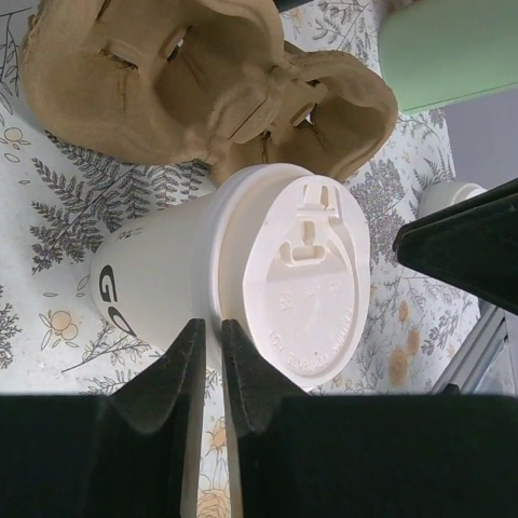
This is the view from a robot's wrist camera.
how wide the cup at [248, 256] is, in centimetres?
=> Best guess: 7.1cm.
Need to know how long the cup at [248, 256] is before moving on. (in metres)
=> 0.123m or so.
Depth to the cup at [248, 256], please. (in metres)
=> Its depth is about 0.147m.
